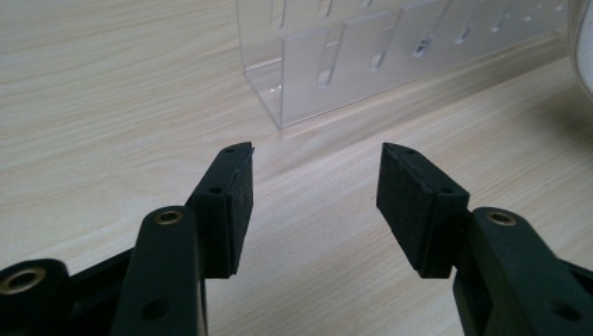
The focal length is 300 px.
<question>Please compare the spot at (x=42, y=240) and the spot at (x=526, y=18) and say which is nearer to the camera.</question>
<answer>the spot at (x=42, y=240)</answer>
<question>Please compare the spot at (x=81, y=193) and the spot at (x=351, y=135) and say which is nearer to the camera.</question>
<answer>the spot at (x=81, y=193)</answer>
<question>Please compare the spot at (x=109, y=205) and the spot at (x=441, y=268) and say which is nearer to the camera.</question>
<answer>the spot at (x=441, y=268)</answer>
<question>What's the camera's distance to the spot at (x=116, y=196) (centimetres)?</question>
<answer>16.9 cm</answer>
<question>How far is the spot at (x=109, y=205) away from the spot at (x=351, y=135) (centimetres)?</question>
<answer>15.1 cm</answer>
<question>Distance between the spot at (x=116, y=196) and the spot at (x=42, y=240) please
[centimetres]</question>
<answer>3.9 cm</answer>
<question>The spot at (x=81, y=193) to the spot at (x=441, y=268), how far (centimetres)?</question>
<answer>18.2 cm</answer>
